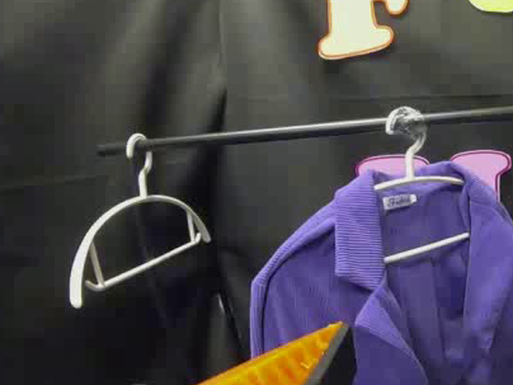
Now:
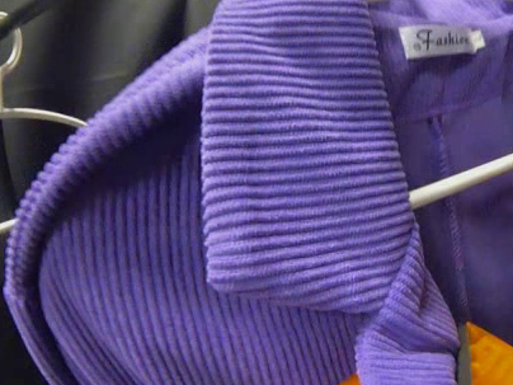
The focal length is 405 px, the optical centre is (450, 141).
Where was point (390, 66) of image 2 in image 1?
[381, 215]
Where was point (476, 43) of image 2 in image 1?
[413, 200]
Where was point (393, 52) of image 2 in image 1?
[382, 210]
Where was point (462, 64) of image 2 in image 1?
[407, 208]
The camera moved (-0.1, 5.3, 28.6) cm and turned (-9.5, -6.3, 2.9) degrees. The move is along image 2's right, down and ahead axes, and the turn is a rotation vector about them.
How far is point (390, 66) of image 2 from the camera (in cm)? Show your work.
Match in image 1: (381, 215)
Lens distortion: too large to triangulate
Depth ≈ 15.0 cm
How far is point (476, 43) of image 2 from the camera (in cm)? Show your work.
Match in image 1: (413, 200)
Lens distortion: too large to triangulate
Depth ≈ 17.8 cm
